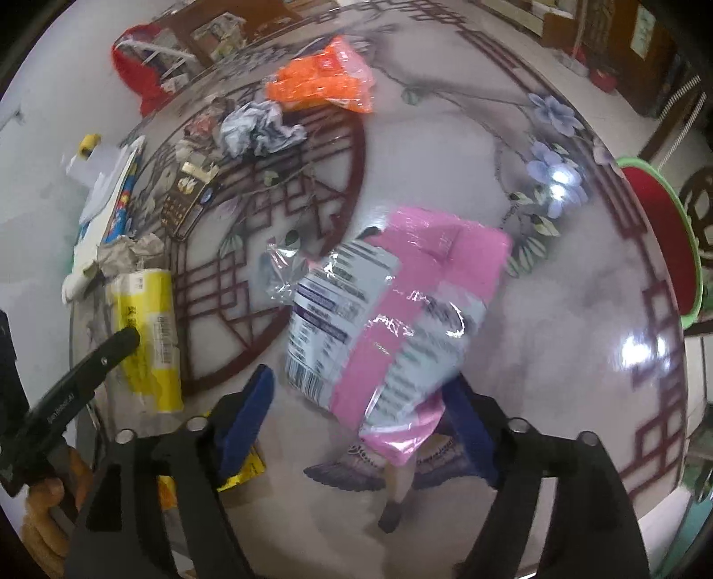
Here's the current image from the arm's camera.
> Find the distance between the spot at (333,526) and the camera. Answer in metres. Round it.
0.15 meters, roughly.
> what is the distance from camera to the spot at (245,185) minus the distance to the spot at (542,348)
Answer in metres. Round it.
Estimated 0.09 meters.
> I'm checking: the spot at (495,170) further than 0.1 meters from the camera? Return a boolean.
true
